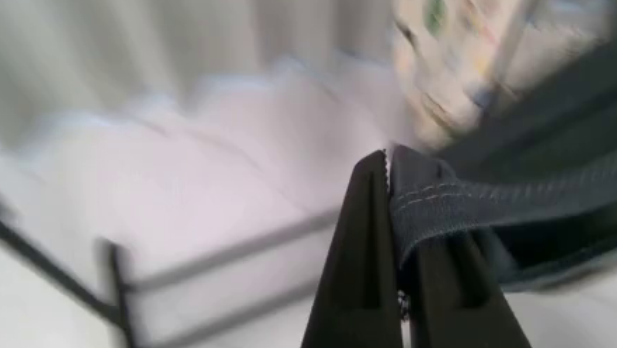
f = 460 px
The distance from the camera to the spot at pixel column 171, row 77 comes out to 1.19 m.
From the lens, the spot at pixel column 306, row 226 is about 1.07 m away.
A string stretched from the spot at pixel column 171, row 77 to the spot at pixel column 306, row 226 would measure 0.51 m.
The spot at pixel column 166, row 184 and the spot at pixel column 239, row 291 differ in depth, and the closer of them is the spot at pixel column 239, row 291.
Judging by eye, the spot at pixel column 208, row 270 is 1.01 m from the camera.
